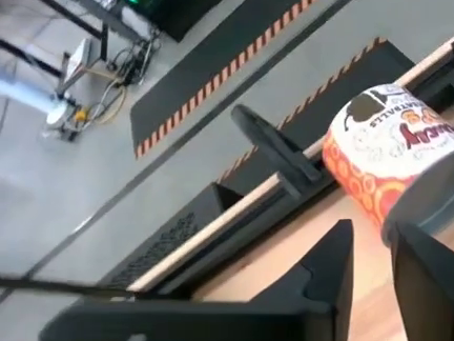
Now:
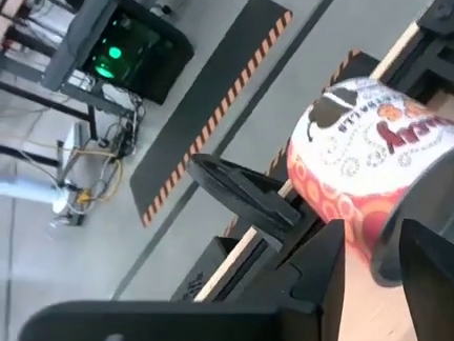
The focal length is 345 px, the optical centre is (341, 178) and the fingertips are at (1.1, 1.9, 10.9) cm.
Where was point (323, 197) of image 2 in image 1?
[351, 174]
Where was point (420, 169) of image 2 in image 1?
[429, 163]
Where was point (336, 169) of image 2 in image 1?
[365, 155]
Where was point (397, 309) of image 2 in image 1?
[385, 260]
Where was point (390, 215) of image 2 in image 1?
[402, 193]
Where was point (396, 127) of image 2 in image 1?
[414, 129]
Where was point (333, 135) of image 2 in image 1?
[365, 128]
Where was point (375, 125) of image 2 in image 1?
[398, 125]
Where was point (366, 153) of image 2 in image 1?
[389, 145]
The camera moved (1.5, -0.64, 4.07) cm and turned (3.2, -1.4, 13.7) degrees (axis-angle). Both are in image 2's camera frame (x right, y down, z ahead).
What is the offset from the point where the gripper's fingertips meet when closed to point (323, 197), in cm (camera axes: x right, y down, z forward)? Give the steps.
Match in image 1: (351, 174)
Lens distortion: small
Without the rotation = (351, 174) rotated by (-3.2, 1.4, -13.7) degrees = (360, 190)
Disparity in x = 360 - 323 = 37 px
Pixels from centre = 360 - 341 = 19 px
Depth = (focal length * move right - pixels from centre * move ahead) / disparity = (345 * 1.5 - 19 * 4.07) / 37 = (517.5 - 77.33) / 37 = 440.17 / 37 = 11.9 cm
Right of the camera = (x - centre x) * depth / focal length = (323 - 341) * 11.9 / 345 = -0.6 cm
Down from the camera = (y - centre y) * depth / focal length = (197 - 178) * 11.9 / 345 = 0.7 cm
Offset = (right, down, depth) - fingertips = (-0.6, 0.7, 11.9) - (1.1, 1.9, 10.9) = (-1.7, -1.2, 1.0) cm
Between the fingers? maybe
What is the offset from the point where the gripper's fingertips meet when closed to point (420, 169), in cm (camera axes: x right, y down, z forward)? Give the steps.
Match in image 1: (429, 163)
Lens distortion: small
Without the rotation = (429, 163) rotated by (-3.2, 1.4, -13.7) degrees = (434, 161)
Disparity in x = 434 - 420 = 14 px
Pixels from centre = 434 - 341 = 93 px
Depth = (focal length * move right - pixels from centre * move ahead) / disparity = (345 * 1.5 - 93 * 4.07) / 14 = (517.5 - 378.51) / 14 = 138.99 / 14 = 9.9 cm
Right of the camera = (x - centre x) * depth / focal length = (420 - 341) * 9.9 / 345 = 2.3 cm
Down from the camera = (y - centre y) * depth / focal length = (169 - 178) * 9.9 / 345 = -0.3 cm
Offset = (right, down, depth) - fingertips = (2.3, -0.3, 9.9) - (1.1, 1.9, 10.9) = (1.2, -2.2, -1.0) cm
Between the fingers? no
